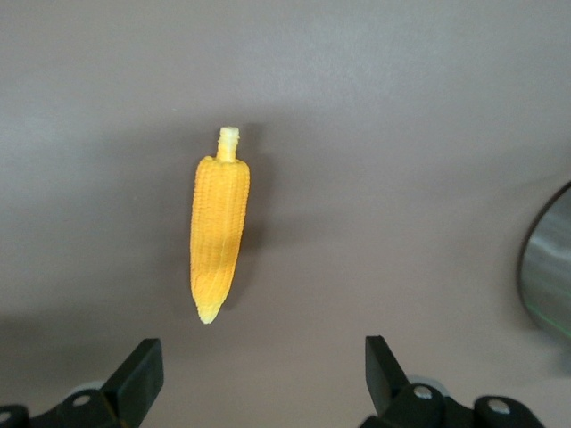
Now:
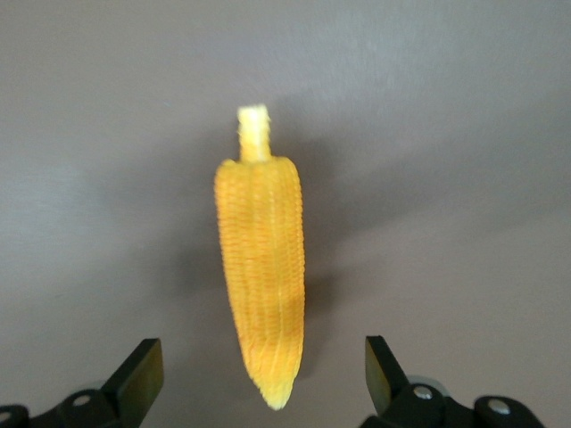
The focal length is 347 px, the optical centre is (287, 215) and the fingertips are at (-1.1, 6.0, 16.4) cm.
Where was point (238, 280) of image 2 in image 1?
[199, 231]
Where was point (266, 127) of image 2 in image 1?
[236, 141]
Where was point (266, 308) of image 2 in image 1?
[213, 251]
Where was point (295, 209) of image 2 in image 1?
[243, 194]
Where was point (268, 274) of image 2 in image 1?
[218, 230]
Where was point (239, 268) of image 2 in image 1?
[201, 224]
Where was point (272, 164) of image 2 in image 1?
[235, 165]
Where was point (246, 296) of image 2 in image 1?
[202, 242]
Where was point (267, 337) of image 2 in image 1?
[209, 270]
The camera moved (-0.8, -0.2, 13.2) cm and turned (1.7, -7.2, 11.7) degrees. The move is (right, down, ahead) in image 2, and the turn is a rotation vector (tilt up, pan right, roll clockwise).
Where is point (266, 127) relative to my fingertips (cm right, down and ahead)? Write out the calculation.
Same point in image 1: (236, 141)
Lens distortion: small
Without the rotation = (236, 141) rotated by (-1.7, 7.2, -11.7) degrees = (267, 160)
Disparity in y = 160 − 127 = 33 px
Pixels from centre = 160 − 215 = -55 px
Depth = (focal length × move down − pixels from centre × move ahead) ÷ disparity = (347 × (-0.2) − (-55) × 13.2) ÷ 33 = (-69.4 − (-726)) ÷ 33 = 656.6 ÷ 33 = 19.9 cm
Right of the camera = (x − centre x) × depth ÷ focal length = (266 − 287) × 19.9 ÷ 347 = -1.2 cm
Down from the camera = (y − centre y) × depth ÷ focal length = (127 − 215) × 19.9 ÷ 347 = -5.0 cm
Offset = (right, down, depth) − fingertips = (-1.2, -5.0, 19.9) − (-1.1, 6.0, 16.4) = (-0.1, -11.0, 3.5) cm
Would closing now pinch that exact spot? no
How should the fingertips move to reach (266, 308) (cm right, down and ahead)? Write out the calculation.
Same point in image 1: (213, 251)
Lens distortion: small
Without the rotation = (213, 251) rotated by (-1.7, 7.2, -11.7) degrees = (267, 270)
Disparity in y = 270 − 308 = -38 px
Pixels from centre = 270 − 215 = 55 px
Depth = (focal length × move down − pixels from centre × move ahead) ÷ disparity = (347 × (-0.2) − 55 × 13.2) ÷ (-38) = (-69.4 − 726) ÷ (-38) = -795.4 ÷ (-38) = 20.9 cm
Right of the camera = (x − centre x) × depth ÷ focal length = (266 − 287) × 20.9 ÷ 347 = -1.3 cm
Down from the camera = (y − centre y) × depth ÷ focal length = (308 − 215) × 20.9 ÷ 347 = 5.6 cm
Offset = (right, down, depth) − fingertips = (-1.3, 5.6, 20.9) − (-1.1, 6.0, 16.4) = (-0.2, -0.4, 4.5) cm
Would closing now pinch that exact spot? no
